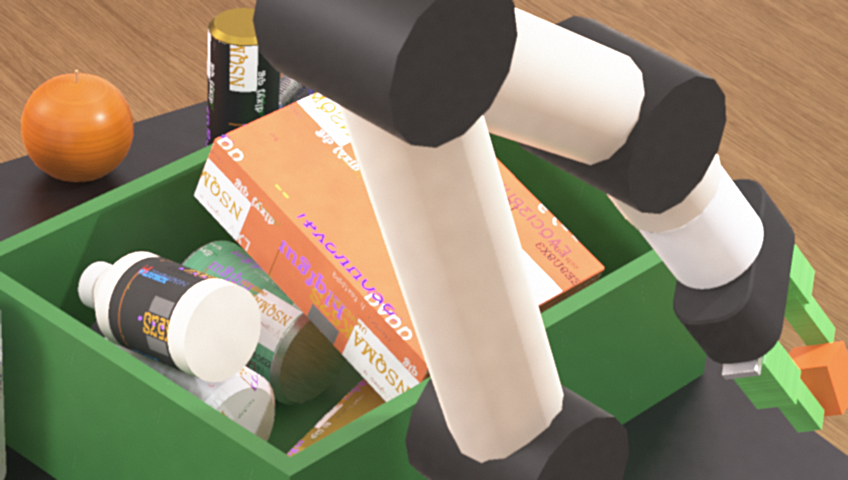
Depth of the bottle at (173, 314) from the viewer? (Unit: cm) Somewhere near 166 cm.
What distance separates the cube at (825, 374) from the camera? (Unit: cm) Somewhere near 168 cm.
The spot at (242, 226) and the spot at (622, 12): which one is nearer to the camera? The spot at (242, 226) sits closer.
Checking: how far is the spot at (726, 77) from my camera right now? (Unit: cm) The spot at (726, 77) sits about 372 cm away.
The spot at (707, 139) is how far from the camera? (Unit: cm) It's roughly 151 cm from the lens.
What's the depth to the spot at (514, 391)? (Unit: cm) I'd estimate 140 cm.
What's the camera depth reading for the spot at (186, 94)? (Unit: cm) The camera is 360 cm from the spot at (186, 94).
